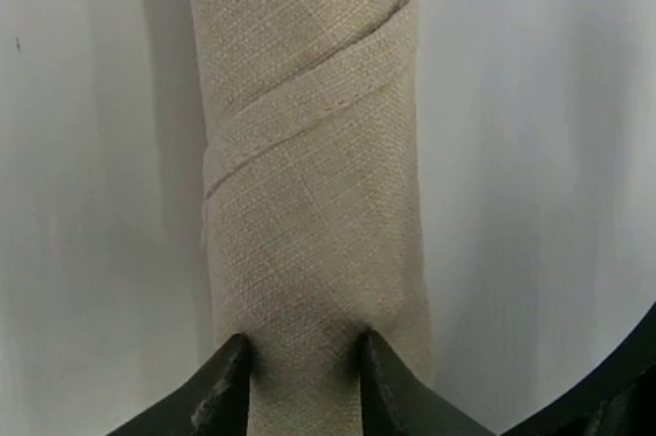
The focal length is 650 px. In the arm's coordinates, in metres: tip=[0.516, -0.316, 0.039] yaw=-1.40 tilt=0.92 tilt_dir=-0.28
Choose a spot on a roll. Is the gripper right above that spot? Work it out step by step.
Roll: at (306, 141)
Spot straight below the gripper: (299, 340)
Gap right in the picture ≈ -0.005 m
Gap up in the picture ≈ 0.043 m
Picture right, in the arm's axes = (cos(yaw), sin(yaw)) = (cos(-1.40), sin(-1.40)) = (0.170, -0.985)
Picture up, in the arm's axes = (-sin(yaw), cos(yaw)) = (0.985, 0.170)
Move = gap right × picture right + gap up × picture up = -0.005 × (0.170, -0.985) + 0.043 × (0.985, 0.170) = (0.042, 0.012) m
New position = tip + move = (0.516, -0.316) + (0.042, 0.012) = (0.558, -0.304) m
Distance to move = √(0.042² + 0.012²) = 0.044 m
Lined up (within 0.02 m)? 0.044 ≥ 0.02, so no
